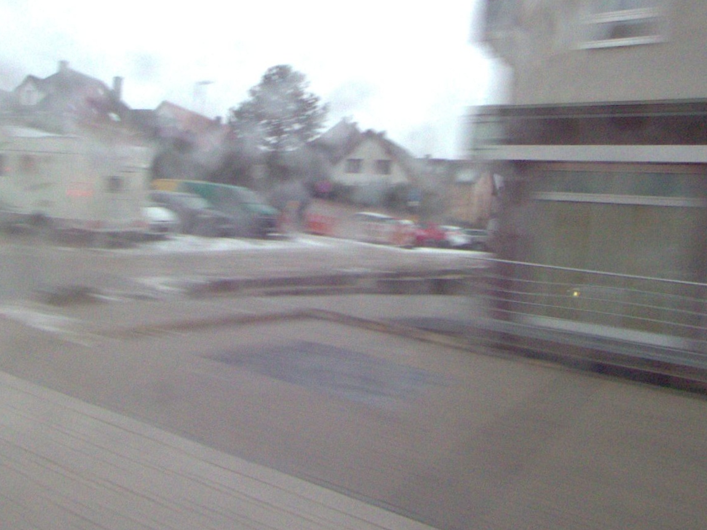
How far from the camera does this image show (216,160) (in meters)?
38.8

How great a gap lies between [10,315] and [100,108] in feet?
9.45

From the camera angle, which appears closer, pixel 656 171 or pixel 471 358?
pixel 471 358

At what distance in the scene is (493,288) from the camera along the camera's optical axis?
1024 cm

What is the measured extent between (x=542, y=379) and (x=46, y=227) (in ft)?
44.8

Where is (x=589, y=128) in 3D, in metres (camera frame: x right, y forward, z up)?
(3.49, 9.59, 1.98)

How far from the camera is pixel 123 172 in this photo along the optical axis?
16.0 metres

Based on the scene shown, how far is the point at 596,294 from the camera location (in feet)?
31.7

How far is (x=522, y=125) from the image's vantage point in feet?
32.4

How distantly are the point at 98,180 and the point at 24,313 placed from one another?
354 inches

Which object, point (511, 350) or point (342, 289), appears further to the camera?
point (342, 289)

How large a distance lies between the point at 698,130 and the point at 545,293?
299 cm

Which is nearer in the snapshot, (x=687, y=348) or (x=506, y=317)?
(x=687, y=348)

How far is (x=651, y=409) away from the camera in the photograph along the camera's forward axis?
22.5 feet

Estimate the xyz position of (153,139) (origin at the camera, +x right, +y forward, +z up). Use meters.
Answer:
(-18.86, 55.03, 11.36)

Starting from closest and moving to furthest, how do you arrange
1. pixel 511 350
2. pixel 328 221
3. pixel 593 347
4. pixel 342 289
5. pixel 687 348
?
1. pixel 593 347
2. pixel 687 348
3. pixel 511 350
4. pixel 342 289
5. pixel 328 221

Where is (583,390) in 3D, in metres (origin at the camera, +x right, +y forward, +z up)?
(2.58, 7.39, -1.37)

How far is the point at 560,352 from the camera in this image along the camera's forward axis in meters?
8.63

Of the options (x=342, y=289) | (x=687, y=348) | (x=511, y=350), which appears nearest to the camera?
(x=687, y=348)

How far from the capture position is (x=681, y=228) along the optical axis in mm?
9143

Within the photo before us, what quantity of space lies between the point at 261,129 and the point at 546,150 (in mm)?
48737

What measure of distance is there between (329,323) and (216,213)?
1234cm

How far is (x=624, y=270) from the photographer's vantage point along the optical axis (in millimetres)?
9468
